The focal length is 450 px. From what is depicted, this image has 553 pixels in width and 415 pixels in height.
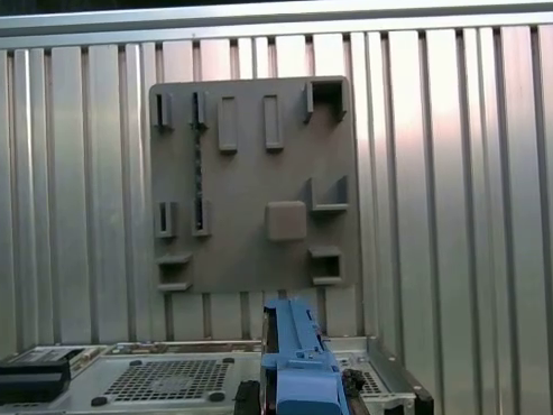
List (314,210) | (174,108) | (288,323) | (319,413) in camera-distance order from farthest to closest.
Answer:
1. (174,108)
2. (314,210)
3. (288,323)
4. (319,413)

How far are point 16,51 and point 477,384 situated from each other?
0.597 m

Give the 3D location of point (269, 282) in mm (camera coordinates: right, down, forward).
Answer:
(-7, 76, 452)

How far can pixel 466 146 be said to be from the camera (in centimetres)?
46.4

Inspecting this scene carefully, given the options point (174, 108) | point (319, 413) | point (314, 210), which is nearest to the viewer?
point (319, 413)

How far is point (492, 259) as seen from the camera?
18.10 inches

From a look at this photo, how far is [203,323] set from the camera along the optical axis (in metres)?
0.454

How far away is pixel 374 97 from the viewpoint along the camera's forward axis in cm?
46.5

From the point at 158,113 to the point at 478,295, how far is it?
374mm

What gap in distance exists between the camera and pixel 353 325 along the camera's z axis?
45.5 cm

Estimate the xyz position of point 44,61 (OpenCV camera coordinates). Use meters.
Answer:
(-0.245, -0.154, 0.464)

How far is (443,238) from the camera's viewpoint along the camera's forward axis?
0.460 meters

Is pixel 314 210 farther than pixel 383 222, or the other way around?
pixel 383 222

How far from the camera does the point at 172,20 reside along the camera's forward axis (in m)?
0.465

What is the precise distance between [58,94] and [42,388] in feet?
0.977

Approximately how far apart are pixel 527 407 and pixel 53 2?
149.1 centimetres

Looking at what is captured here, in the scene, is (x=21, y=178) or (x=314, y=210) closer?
(x=314, y=210)

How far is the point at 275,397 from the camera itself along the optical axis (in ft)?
0.423

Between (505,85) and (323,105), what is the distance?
0.193 m

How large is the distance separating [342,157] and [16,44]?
36.3cm

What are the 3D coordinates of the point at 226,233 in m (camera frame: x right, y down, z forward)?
(-0.051, 0.027, 0.452)

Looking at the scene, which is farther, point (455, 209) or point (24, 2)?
point (24, 2)

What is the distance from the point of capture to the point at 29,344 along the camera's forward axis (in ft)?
1.484
